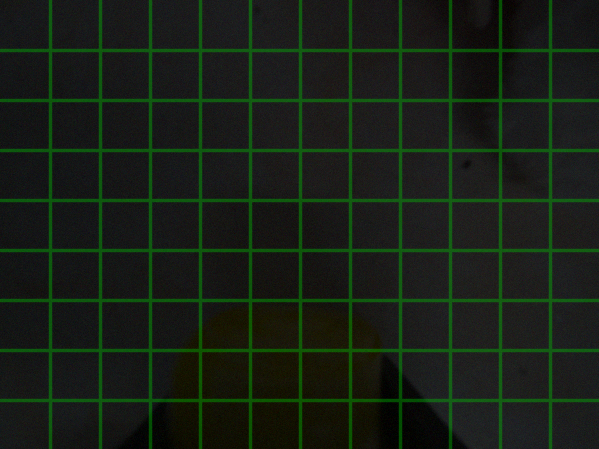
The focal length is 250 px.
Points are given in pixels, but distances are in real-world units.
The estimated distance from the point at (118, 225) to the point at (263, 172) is 6.6 centimetres.
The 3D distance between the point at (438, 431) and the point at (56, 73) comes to 19.3 centimetres.
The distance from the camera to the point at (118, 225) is 10.8 centimetres.
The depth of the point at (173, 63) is 11.3 centimetres.
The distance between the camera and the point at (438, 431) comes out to 6.2 centimetres.
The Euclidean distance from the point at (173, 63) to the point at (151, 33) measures 1.8 centimetres.
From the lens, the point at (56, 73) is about 11.5 centimetres away.
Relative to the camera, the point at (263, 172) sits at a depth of 10.7 centimetres.
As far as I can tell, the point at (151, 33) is 11.5 centimetres from the camera.
